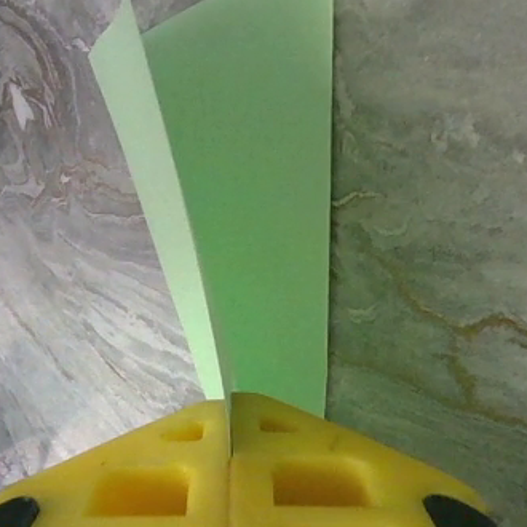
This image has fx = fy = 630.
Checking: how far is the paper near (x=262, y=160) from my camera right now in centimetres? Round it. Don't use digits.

eleven centimetres

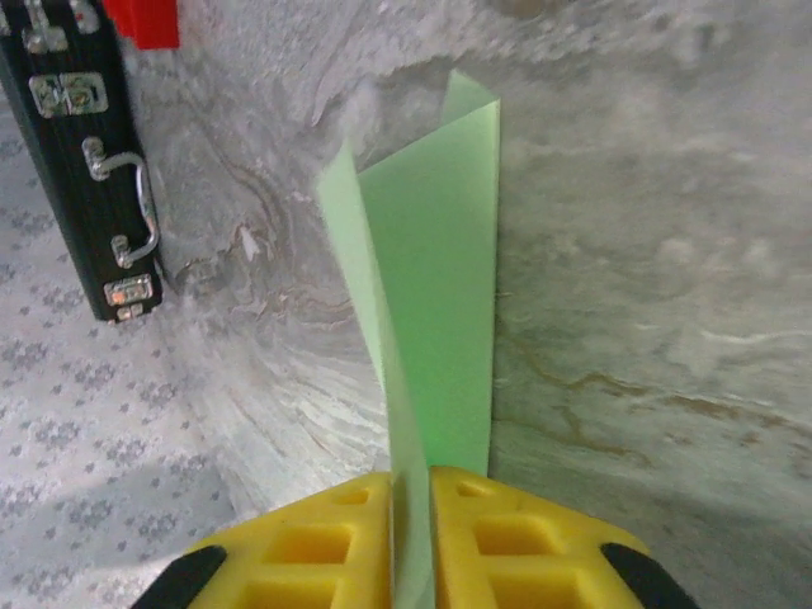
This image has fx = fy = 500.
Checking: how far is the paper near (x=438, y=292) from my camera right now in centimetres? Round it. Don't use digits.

twelve centimetres

